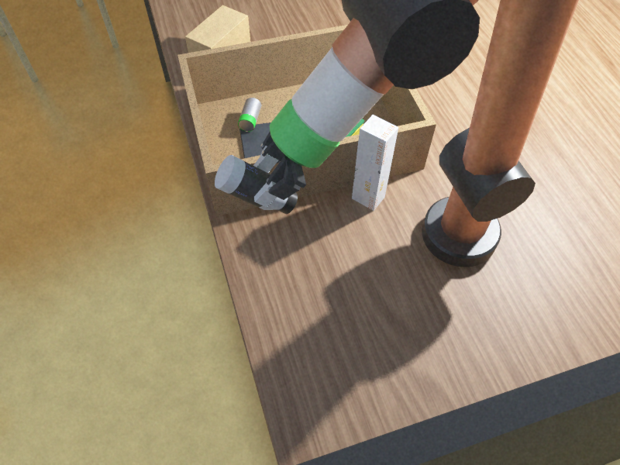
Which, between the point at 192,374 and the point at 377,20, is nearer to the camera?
the point at 377,20

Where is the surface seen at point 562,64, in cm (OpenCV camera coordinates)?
(55.5, -36.9, 122.2)

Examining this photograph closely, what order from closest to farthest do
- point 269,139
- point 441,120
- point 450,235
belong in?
point 269,139
point 450,235
point 441,120

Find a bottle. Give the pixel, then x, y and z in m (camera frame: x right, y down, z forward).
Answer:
[248, 184], at (-0.071, -0.056, 0.639)

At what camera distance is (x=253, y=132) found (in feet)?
3.571

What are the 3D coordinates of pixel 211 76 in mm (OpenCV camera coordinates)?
(-195, -308, 1095)

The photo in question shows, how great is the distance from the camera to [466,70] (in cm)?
120.9

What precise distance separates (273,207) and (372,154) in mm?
280

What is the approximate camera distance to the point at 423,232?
95.7cm

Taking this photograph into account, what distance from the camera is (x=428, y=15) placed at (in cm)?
48.4

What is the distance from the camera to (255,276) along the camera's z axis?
925 millimetres

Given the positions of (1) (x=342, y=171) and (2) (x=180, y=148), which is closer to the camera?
(1) (x=342, y=171)

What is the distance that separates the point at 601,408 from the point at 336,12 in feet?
3.822

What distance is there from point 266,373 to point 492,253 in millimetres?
424

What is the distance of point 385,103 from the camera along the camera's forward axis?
1.136 m

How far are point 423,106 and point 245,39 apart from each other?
0.441 m

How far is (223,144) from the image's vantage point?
1082 mm

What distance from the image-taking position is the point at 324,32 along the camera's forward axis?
1.089 metres
